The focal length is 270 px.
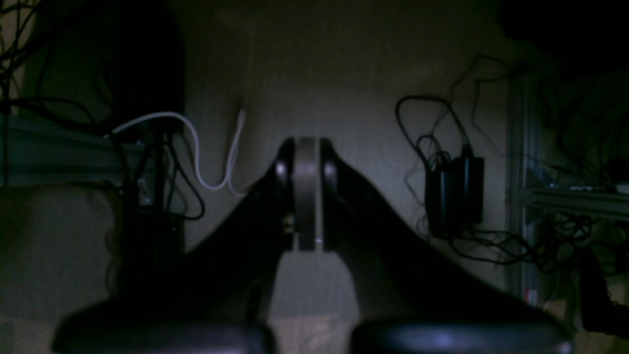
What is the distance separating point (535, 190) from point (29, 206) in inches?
49.78

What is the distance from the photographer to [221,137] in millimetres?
650

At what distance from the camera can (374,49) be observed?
0.76 metres

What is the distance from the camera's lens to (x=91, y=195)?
58.2 cm

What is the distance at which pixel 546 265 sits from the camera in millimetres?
864

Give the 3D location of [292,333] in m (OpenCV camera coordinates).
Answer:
(-0.060, 0.417, 0.717)

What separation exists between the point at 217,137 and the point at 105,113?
0.769 feet

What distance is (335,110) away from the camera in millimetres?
730

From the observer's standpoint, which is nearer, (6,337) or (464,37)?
(6,337)

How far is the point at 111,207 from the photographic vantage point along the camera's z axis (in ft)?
1.95

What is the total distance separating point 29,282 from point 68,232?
0.12 m

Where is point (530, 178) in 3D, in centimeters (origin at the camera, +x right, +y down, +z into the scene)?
(65.2, 0.4, 80.8)

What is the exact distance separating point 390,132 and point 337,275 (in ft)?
1.42

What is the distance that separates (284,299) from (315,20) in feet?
2.43

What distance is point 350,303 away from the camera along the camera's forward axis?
0.77 metres

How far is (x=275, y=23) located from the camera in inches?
26.79

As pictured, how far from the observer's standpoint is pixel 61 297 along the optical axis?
56.7cm

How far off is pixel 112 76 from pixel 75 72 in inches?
2.67

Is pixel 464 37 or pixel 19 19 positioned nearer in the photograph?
pixel 19 19

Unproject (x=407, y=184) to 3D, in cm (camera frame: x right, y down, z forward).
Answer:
(27.3, 2.0, 79.6)

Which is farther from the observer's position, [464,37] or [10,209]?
[464,37]
